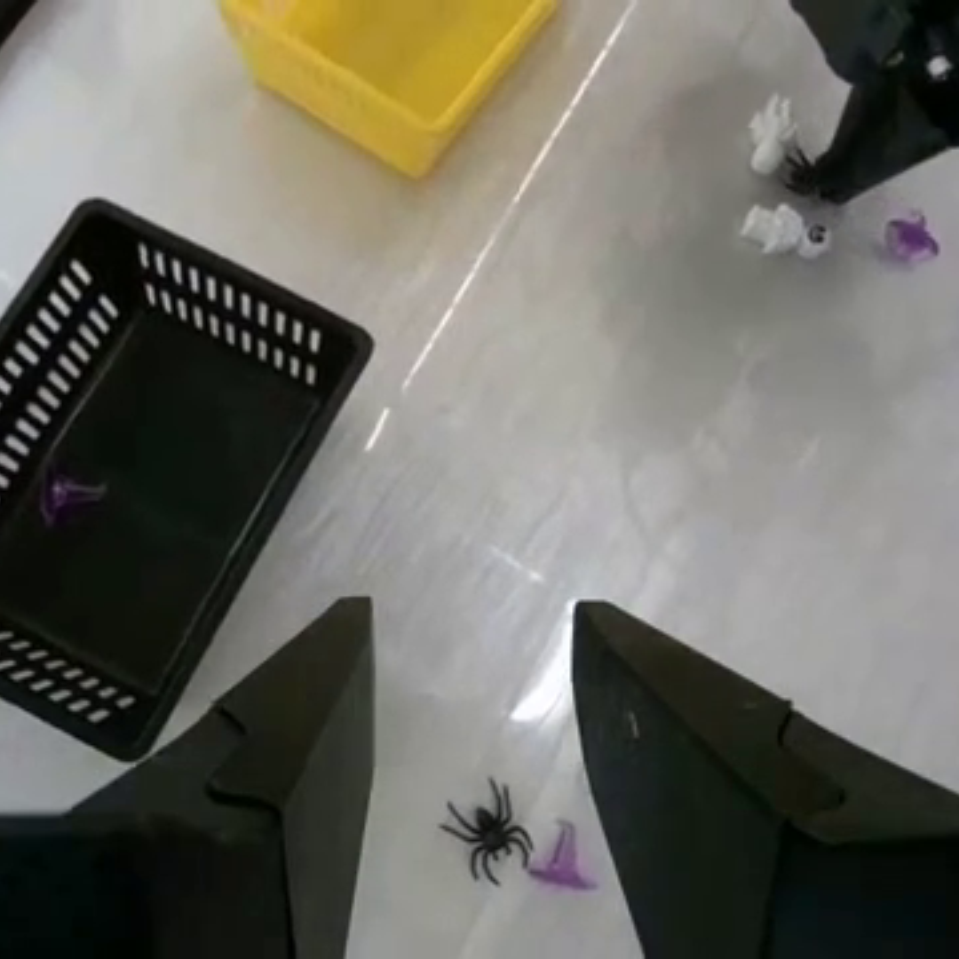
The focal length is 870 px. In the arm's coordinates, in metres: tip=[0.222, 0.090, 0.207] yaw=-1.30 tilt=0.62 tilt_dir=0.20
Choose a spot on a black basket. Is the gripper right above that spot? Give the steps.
Black basket: at (46, 560)
Where the gripper would land: (399, 697)
Gap right in the picture ≈ -0.129 m
Gap up in the picture ≈ 0.048 m
Picture right, in the arm's axes = (cos(yaw), sin(yaw)) = (cos(-1.30), sin(-1.30)) = (0.267, -0.964)
Picture up, in the arm's axes = (-sin(yaw), cos(yaw)) = (0.964, 0.267)
Move = gap right × picture right + gap up × picture up = -0.129 × (0.267, -0.964) + 0.048 × (0.964, 0.267) = (0.012, 0.137) m
Target = tip + move = (0.222, 0.090) + (0.012, 0.137) = (0.234, 0.227) m
Distance to move = √(0.012² + 0.137²) = 0.138 m
Lined up (within 0.02 m)? 0.138 ≥ 0.02, so no
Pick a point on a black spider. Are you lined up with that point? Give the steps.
Black spider: at (488, 835)
Where the gripper would land: (399, 697)
Gap right in the picture ≈ 0.032 m
Gap up in the picture ≈ -0.047 m
Picture right, in the arm's axes = (cos(yaw), sin(yaw)) = (cos(-1.30), sin(-1.30)) = (0.267, -0.964)
Picture up, in the arm's axes = (-sin(yaw), cos(yaw)) = (0.964, 0.267)
Move = gap right × picture right + gap up × picture up = 0.032 × (0.267, -0.964) + (-0.047) × (0.964, 0.267) = (-0.037, -0.043) m
Target = tip + move = (0.222, 0.090) + (-0.037, -0.043) = (0.185, 0.047) m
Distance to move = √((-0.037)² + (-0.043)²) = 0.057 m
Lined up (within 0.02 m)? 0.057 ≥ 0.02, so no
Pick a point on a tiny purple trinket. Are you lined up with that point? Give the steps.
Tiny purple trinket: at (560, 869)
Where the gripper would land: (399, 697)
Gap right in the picture ≈ 0.057 m
Gap up in the picture ≈ -0.059 m
Picture right, in the arm's axes = (cos(yaw), sin(yaw)) = (cos(-1.30), sin(-1.30)) = (0.267, -0.964)
Picture up, in the arm's axes = (-sin(yaw), cos(yaw)) = (0.964, 0.267)
Move = gap right × picture right + gap up × picture up = 0.057 × (0.267, -0.964) + (-0.059) × (0.964, 0.267) = (-0.042, -0.071) m
Target = tip + move = (0.222, 0.090) + (-0.042, -0.071) = (0.180, 0.019) m
Distance to move = √((-0.042)² + (-0.071)²) = 0.082 m
Lined up (within 0.02 m)? 0.082 ≥ 0.02, so no
